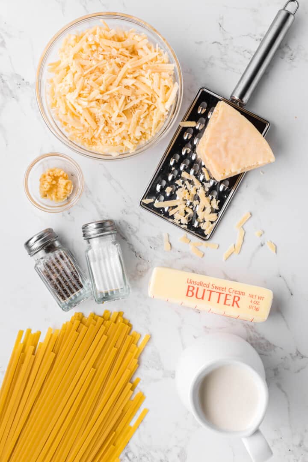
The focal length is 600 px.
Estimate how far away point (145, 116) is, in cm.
55.5
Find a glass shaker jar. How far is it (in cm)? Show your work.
Location: (58, 269)
Edge pixels: (36, 234), (79, 302)
Size in the image = √((79 − 36)² + (302 − 234)²) = 80 px
True size ≈ 8.1 cm
Depth = focal length × true size / size in the image = 600 × 8.1 / 80 = 60.8 cm
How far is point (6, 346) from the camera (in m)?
0.625
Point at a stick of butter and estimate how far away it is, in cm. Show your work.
Location: (211, 294)
Edge pixels: (149, 280), (269, 307)
Size in the image = √((269 − 149)² + (307 − 280)²) = 123 px
True size ≈ 11.9 cm
Depth = focal length × true size / size in the image = 600 × 11.9 / 123 = 58.0 cm
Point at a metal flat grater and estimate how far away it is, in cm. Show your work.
Location: (193, 134)
Edge pixels: (167, 218), (292, 0)
Size in the image = √((292 − 167)² + (218 − 0)²) = 251 px
True size ≈ 25.1 cm
Depth = focal length × true size / size in the image = 600 × 25.1 / 251 = 60.0 cm
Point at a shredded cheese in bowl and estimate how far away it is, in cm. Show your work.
Location: (111, 90)
Edge pixels: (63, 39), (155, 135)
Size in the image = √((155 − 63)² + (135 − 39)²) = 133 px
True size ≈ 12.2 cm
Depth = focal length × true size / size in the image = 600 × 12.2 / 133 = 55.0 cm
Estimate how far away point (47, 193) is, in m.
0.599
